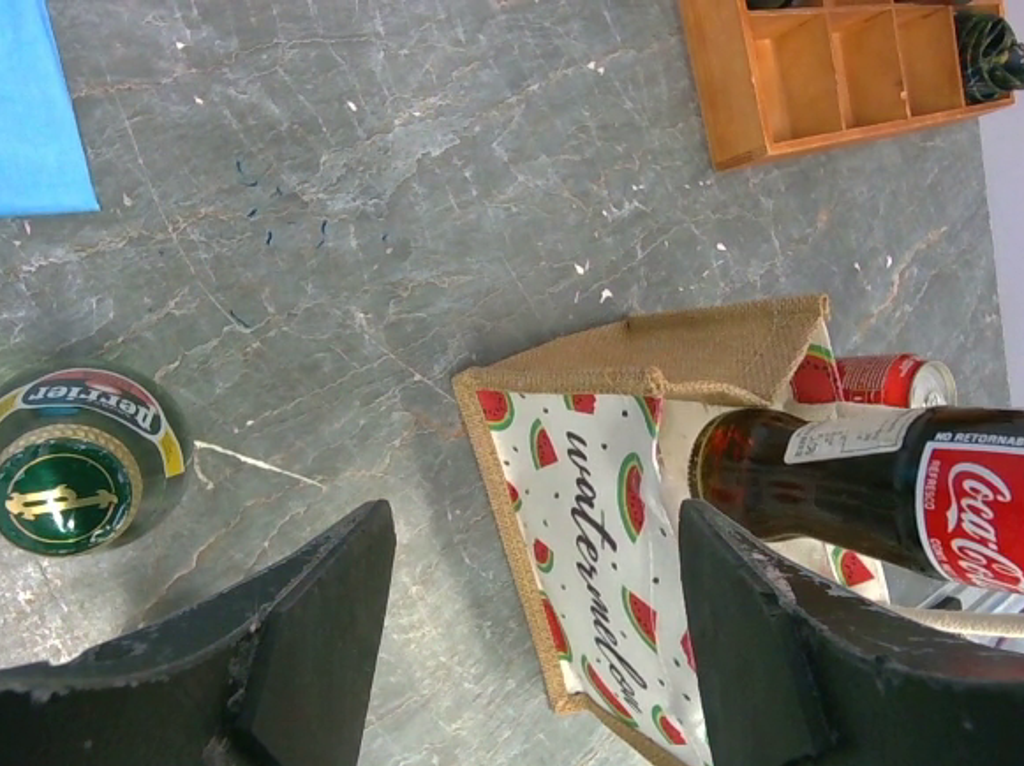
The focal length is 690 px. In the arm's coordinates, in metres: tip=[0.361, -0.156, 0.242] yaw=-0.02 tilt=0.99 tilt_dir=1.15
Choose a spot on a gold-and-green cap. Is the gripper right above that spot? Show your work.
Gold-and-green cap: pixel (64, 485)
Where the gripper would land: (305, 462)
Error right in the image ≈ -0.087 m
Error up in the image ≈ 0.007 m, ignoring height (the point only appears below the landing spot because of the viewpoint)
Image right, in the arm's axes = (cos(yaw), sin(yaw)) = (cos(-0.02), sin(-0.02)) = (1.000, -0.020)
Image up, in the arm's axes = (-sin(yaw), cos(yaw)) = (0.020, 1.000)
Move = error right * image right + error up * image up = -0.087 * (1.000, -0.020) + 0.007 * (0.020, 1.000) = (-0.087, 0.009) m
New position = tip + move = (0.361, -0.156) + (-0.087, 0.009) = (0.274, -0.147) m
Length of the move = sqrt((-0.087)^2 + 0.009^2) = 0.087 m
Lined up (within 0.02 m)? 0.087 >= 0.02, so no
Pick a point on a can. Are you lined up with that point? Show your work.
Can: pixel (906, 379)
Where the gripper would land: (305, 462)
Error right in the image ≈ 0.341 m
Error up in the image ≈ 0.043 m
Image right, in the arm's axes = (cos(yaw), sin(yaw)) = (cos(-0.02), sin(-0.02)) = (1.000, -0.020)
Image up, in the arm's axes = (-sin(yaw), cos(yaw)) = (0.020, 1.000)
Move = error right * image right + error up * image up = 0.341 * (1.000, -0.020) + 0.043 * (0.020, 1.000) = (0.342, 0.036) m
New position = tip + move = (0.361, -0.156) + (0.342, 0.036) = (0.703, -0.120) m
Length of the move = sqrt(0.342^2 + 0.036^2) = 0.344 m
Lined up (within 0.02 m)? 0.344 >= 0.02, so no
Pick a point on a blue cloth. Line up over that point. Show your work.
Blue cloth: pixel (29, 168)
Where the gripper would land: (305, 462)
Error right in the image ≈ -0.110 m
Error up in the image ≈ 0.124 m
Image right, in the arm's axes = (cos(yaw), sin(yaw)) = (cos(-0.02), sin(-0.02)) = (1.000, -0.020)
Image up, in the arm's axes = (-sin(yaw), cos(yaw)) = (0.020, 1.000)
Move = error right * image right + error up * image up = -0.110 * (1.000, -0.020) + 0.124 * (0.020, 1.000) = (-0.108, 0.126) m
New position = tip + move = (0.361, -0.156) + (-0.108, 0.126) = (0.253, -0.030) m
Length of the move = sqrt((-0.108)^2 + 0.126^2) = 0.166 m
Lined up to begin with (within 0.02 m)? 0.166 >= 0.02, so no
